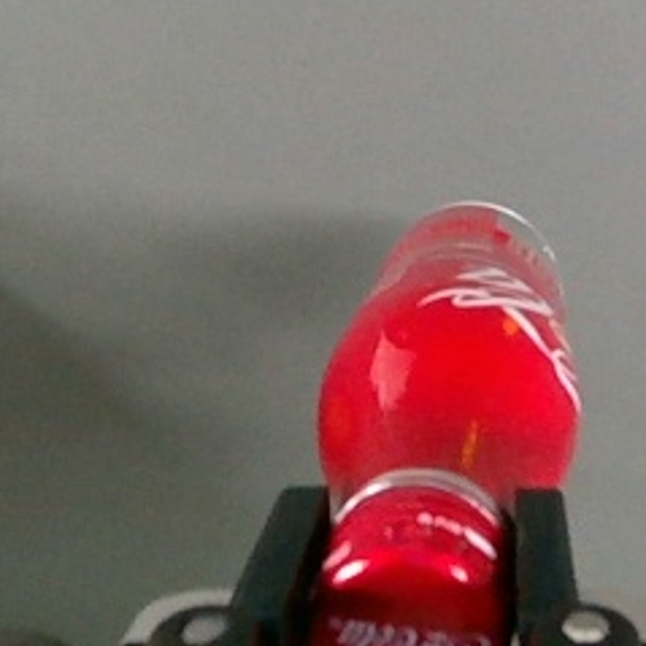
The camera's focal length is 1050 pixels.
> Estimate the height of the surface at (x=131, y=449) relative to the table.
It's 0.000 meters up.
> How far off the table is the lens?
The camera is at 0.457 meters.
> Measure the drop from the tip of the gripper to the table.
I'd estimate 0.322 meters.
